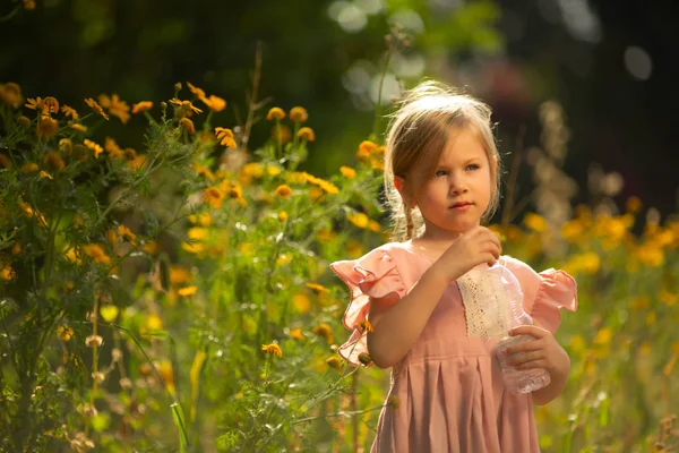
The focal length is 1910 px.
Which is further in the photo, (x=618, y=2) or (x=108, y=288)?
(x=618, y=2)

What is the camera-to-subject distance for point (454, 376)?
4.06 meters

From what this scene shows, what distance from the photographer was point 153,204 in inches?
329

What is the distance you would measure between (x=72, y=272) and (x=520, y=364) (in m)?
0.97

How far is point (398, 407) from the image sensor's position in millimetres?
4051

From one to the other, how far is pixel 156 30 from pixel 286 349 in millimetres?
8276

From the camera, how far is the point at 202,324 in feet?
18.9

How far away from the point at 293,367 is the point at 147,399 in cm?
165

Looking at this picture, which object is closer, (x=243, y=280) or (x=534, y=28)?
(x=243, y=280)

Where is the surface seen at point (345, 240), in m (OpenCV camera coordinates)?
(0.02, 0.05, 6.33)

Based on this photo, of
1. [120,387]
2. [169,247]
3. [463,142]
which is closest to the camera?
[463,142]

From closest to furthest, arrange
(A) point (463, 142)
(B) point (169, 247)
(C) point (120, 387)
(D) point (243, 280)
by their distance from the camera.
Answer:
(A) point (463, 142) < (D) point (243, 280) < (C) point (120, 387) < (B) point (169, 247)

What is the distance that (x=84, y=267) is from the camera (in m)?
4.11

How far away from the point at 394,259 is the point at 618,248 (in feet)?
15.2

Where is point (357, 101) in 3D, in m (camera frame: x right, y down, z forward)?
(0.14, -1.02, 15.62)

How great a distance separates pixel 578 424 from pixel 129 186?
7.40 feet

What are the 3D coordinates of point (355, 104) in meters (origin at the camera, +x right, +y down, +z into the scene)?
(0.13, -0.98, 15.46)

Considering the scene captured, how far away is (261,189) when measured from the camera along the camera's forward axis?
20.0 ft

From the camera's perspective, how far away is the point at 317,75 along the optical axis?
14789 millimetres

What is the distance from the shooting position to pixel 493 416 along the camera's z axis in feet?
13.4

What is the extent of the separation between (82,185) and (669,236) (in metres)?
4.66

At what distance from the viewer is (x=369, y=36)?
601 inches

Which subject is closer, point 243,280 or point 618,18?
point 243,280
